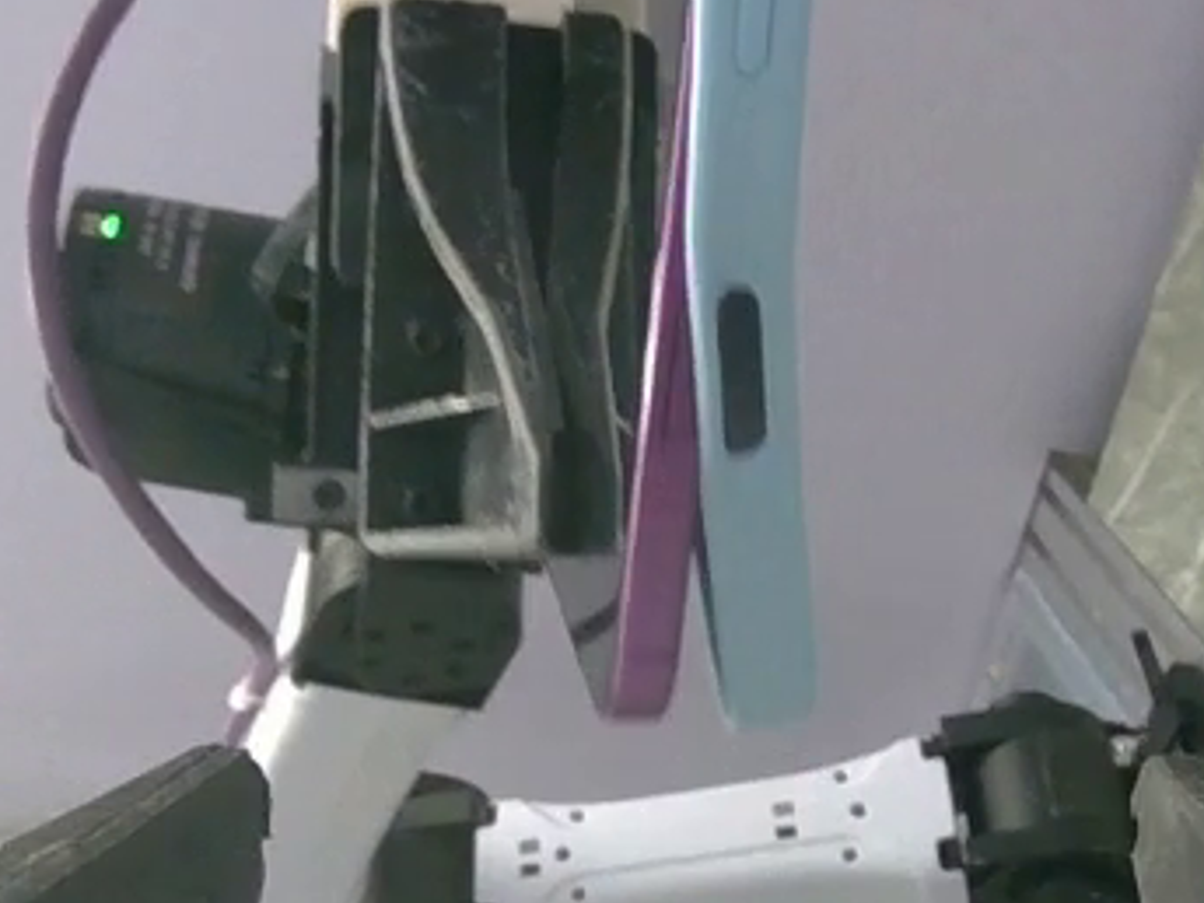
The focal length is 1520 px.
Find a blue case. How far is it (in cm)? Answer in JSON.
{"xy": [750, 428], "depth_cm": 17.2}
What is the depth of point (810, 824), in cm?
60.2
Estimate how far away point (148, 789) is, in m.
0.127
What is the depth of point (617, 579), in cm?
19.5
